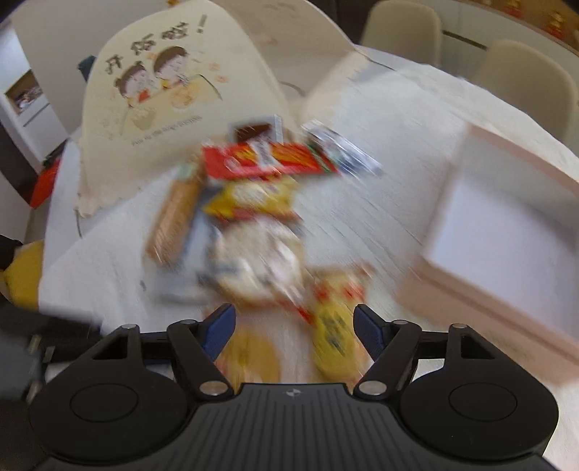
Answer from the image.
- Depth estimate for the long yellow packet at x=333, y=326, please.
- Its depth is about 7.1 inches.
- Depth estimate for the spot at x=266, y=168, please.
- Its depth is about 10.5 inches.
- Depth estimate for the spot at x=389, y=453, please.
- Its depth is about 1.4 inches.
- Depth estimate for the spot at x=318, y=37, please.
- Its depth is about 20.3 inches.
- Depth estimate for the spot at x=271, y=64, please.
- Its depth is about 22.1 inches.
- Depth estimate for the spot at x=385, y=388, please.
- Its depth is about 2.1 inches.
